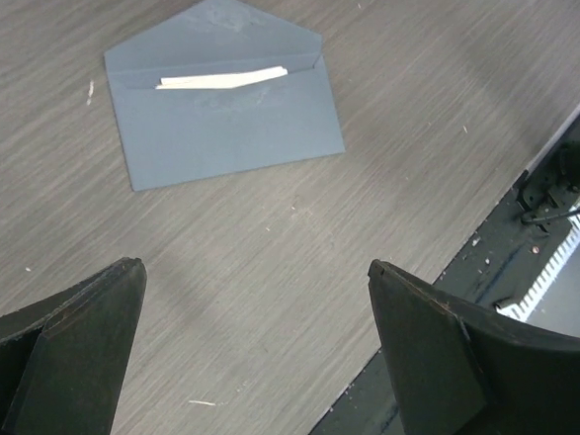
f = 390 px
Left or right: where is the envelope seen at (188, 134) relative to the jaws?
Answer: Left.
Along the approach direction, how far must the gripper still advance to reach the envelope? (Unit: centimeters) A rough figure will do.
Answer: 21 cm.
